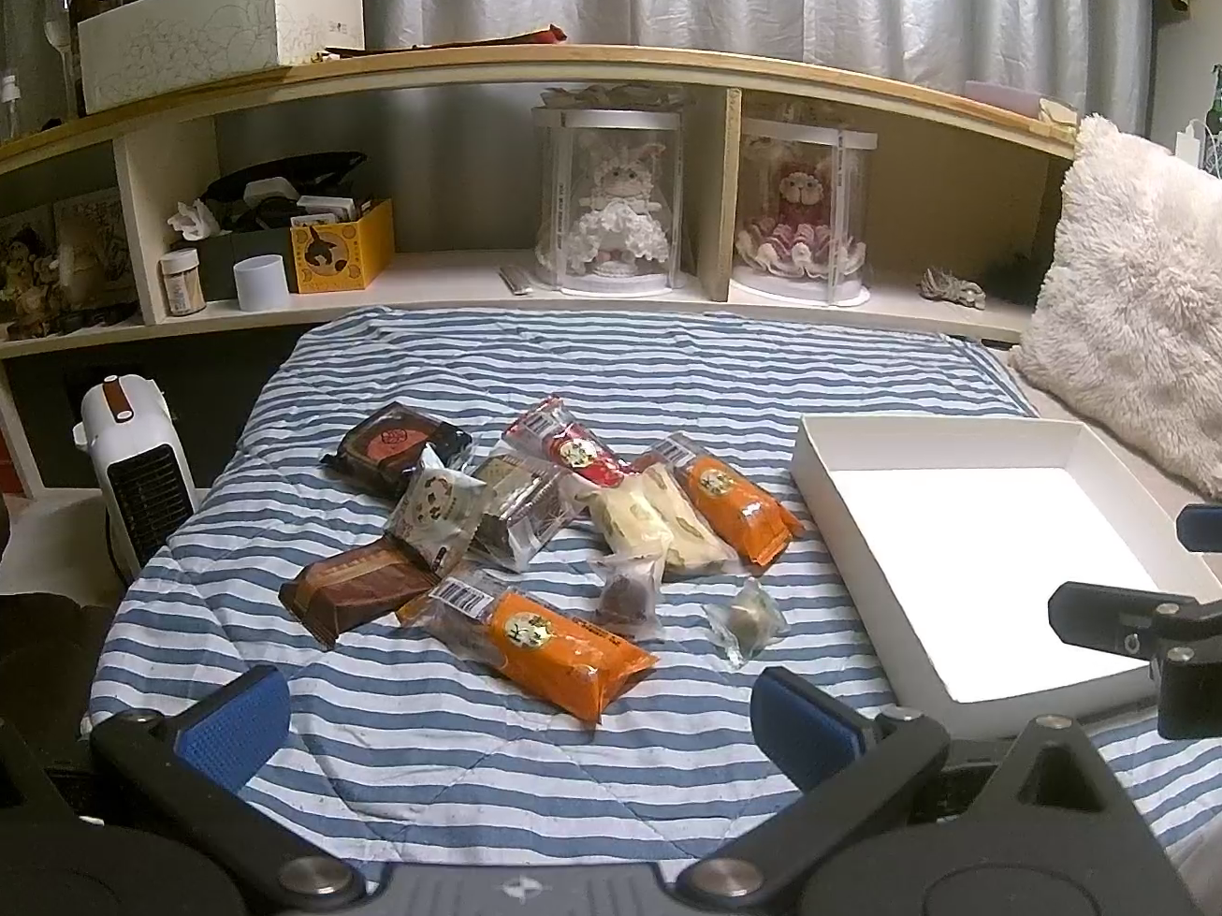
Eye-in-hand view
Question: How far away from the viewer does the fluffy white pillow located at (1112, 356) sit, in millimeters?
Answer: 558 mm

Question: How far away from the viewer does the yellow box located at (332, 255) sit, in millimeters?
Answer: 799 mm

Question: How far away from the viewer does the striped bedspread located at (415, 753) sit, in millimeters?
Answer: 316 mm

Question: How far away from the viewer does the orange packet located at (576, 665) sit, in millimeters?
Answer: 338 mm

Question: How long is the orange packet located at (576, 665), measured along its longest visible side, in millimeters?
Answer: 113 mm

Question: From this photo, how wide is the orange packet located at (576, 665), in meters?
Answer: 0.041 m

